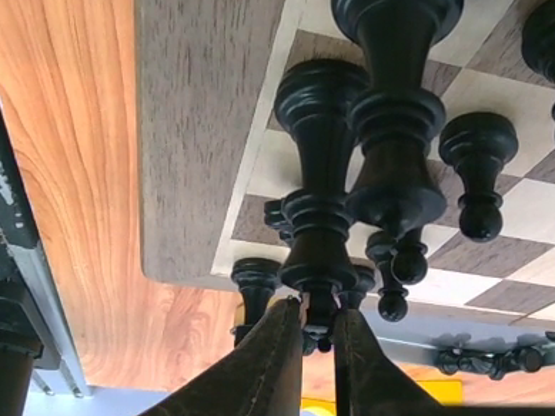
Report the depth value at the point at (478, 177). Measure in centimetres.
About 11.5 cm
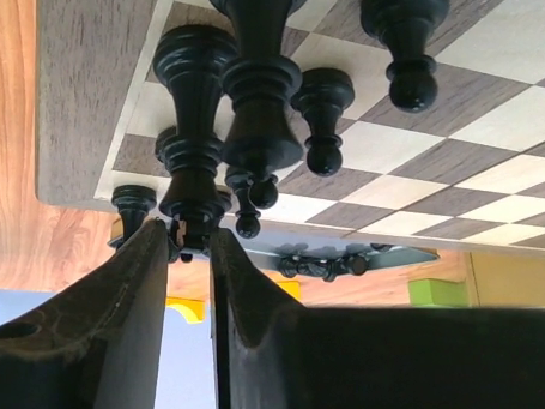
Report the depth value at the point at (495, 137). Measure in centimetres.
About 15.9 cm
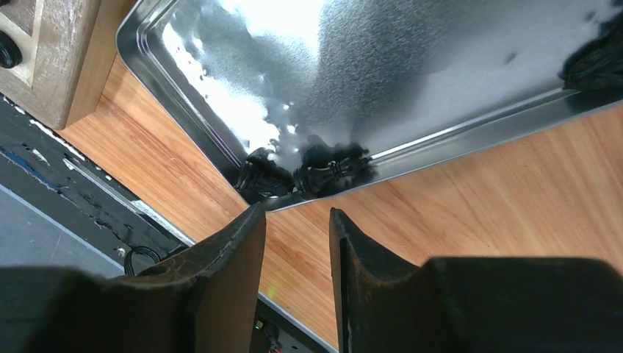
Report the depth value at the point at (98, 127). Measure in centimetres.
About 20.5 cm
